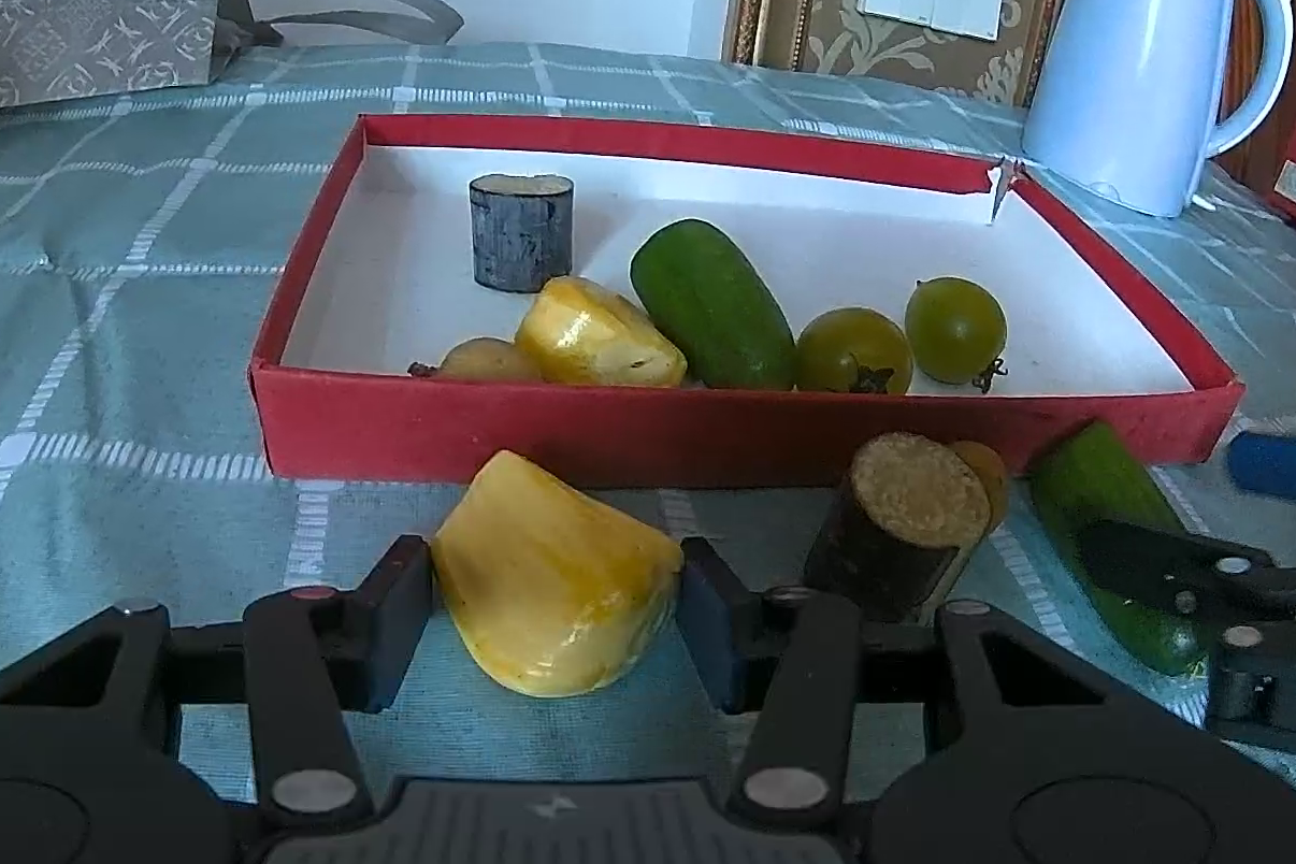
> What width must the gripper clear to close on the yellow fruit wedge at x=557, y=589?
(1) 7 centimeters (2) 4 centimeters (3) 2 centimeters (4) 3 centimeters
2
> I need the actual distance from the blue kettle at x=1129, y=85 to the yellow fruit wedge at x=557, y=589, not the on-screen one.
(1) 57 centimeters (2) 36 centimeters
1
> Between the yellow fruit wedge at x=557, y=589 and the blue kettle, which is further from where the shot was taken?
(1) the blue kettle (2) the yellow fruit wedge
1
